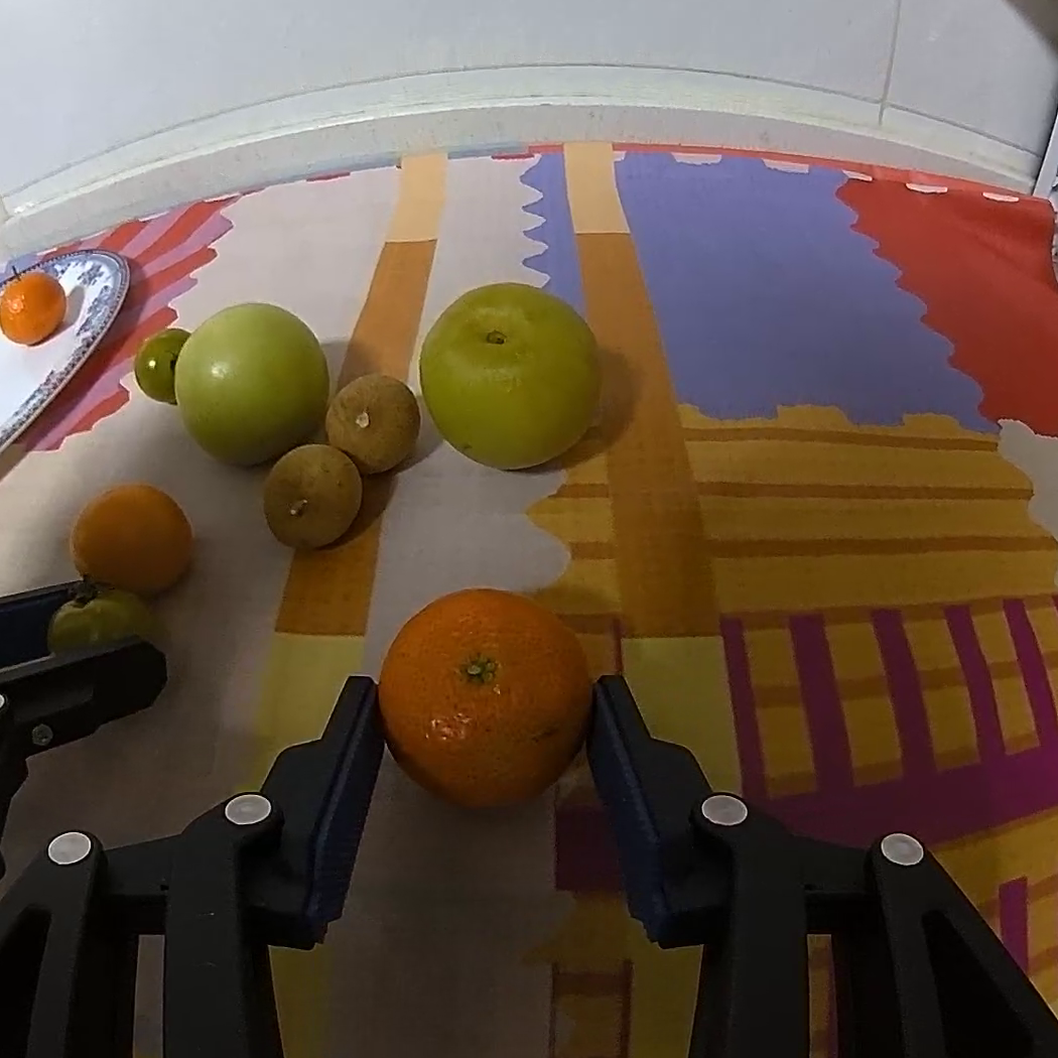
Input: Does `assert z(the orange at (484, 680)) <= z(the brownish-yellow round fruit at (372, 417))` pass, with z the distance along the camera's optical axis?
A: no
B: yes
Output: B: yes
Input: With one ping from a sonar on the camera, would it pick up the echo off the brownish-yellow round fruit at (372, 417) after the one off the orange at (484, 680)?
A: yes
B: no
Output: A: yes
